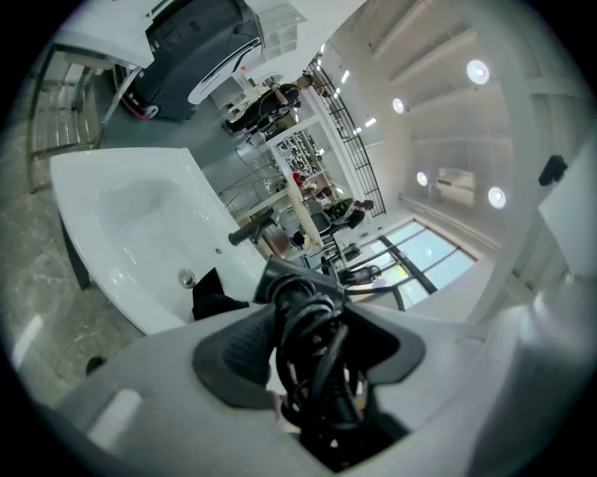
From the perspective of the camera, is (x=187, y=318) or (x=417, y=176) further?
(x=417, y=176)

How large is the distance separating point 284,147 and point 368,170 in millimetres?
3633

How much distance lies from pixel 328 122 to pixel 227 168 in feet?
15.868

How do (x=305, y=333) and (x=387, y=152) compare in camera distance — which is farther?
(x=387, y=152)

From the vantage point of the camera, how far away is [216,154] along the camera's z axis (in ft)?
5.163

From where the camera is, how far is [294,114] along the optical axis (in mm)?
4509

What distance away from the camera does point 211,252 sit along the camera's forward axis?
0.391m

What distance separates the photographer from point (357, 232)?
6.242 meters

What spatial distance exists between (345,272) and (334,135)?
514.1 cm

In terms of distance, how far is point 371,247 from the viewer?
5.589 m

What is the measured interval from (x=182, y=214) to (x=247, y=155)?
2832 millimetres

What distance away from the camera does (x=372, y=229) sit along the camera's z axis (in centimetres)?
598.8

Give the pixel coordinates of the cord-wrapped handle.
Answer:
[303, 326]

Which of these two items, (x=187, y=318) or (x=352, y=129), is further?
(x=352, y=129)

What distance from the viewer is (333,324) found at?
9.8 cm

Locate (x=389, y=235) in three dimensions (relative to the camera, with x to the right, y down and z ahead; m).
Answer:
(3.683, -0.059, 5.607)

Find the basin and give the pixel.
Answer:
[140, 215]

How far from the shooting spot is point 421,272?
3586mm

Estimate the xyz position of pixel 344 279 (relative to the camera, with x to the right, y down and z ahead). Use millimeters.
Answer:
(650, 695, 2199)
